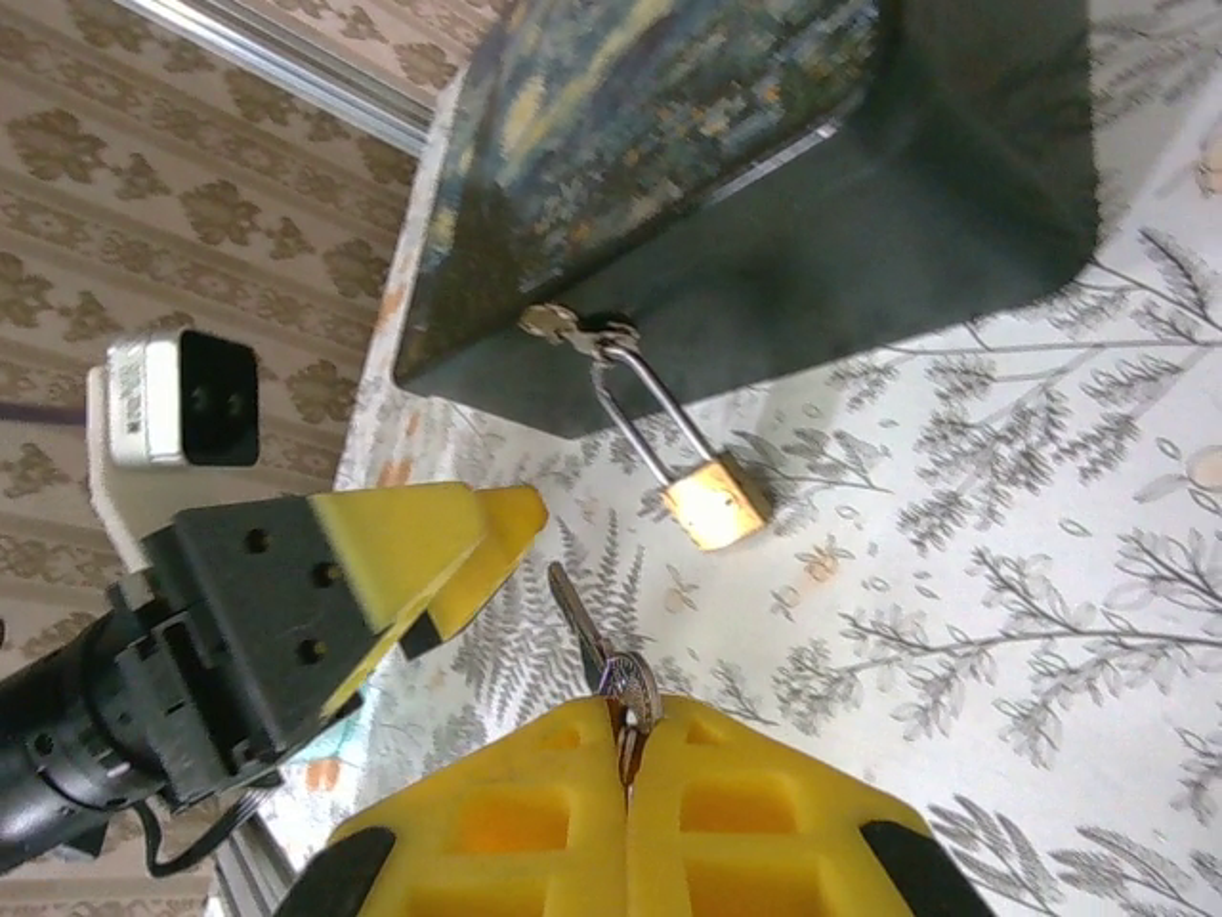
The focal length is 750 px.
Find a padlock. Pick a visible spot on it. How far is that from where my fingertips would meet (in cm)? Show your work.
Where the fingertips would meet: pixel (626, 742), depth ≈ 9.3 cm
Padlock: pixel (715, 501), depth ≈ 23.5 cm
Forward = object depth - fingertip depth = 23.5 - 9.3 = 14.2 cm
Right of the fingertips ≈ 3.0 cm
Down from the fingertips ≈ -2.2 cm
Distance = √(forward² + right² + down²) = √(14.2² + 3.0² + (-2.2)²) = 14.7 cm
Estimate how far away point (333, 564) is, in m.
0.164
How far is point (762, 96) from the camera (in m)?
0.150
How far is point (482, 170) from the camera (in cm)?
29.1
